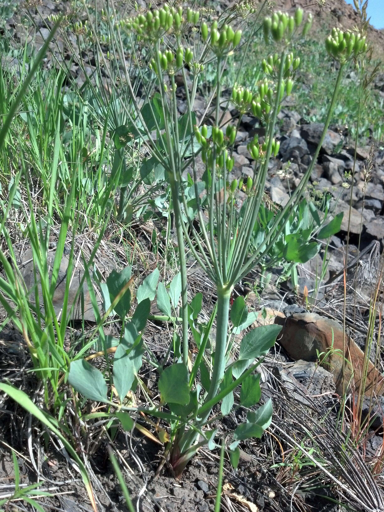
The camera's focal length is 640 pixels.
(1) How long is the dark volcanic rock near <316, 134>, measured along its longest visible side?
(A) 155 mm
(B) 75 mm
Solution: A
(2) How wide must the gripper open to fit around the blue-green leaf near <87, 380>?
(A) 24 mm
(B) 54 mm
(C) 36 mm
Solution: C
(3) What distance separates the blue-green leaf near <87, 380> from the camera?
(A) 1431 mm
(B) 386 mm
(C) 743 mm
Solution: C
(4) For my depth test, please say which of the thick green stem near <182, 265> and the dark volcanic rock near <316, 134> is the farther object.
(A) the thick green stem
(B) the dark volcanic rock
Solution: B
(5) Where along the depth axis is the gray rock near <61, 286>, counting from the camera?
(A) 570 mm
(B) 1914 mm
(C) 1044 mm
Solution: C
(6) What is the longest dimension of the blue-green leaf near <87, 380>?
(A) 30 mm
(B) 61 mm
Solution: B
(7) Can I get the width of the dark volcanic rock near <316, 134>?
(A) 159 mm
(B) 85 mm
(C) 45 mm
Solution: B
